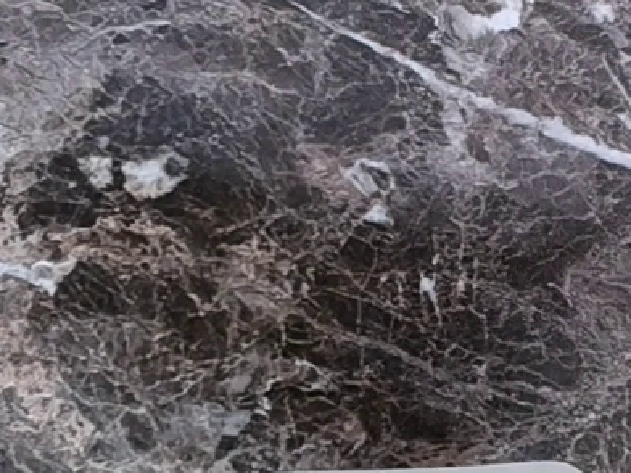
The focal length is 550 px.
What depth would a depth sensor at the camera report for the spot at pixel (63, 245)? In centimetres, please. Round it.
Roughly 13 cm
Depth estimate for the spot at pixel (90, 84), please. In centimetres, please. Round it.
Roughly 14 cm
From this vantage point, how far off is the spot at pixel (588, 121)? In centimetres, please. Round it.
Roughly 14 cm
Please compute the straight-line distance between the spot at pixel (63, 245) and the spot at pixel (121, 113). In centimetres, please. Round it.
Roughly 4 cm
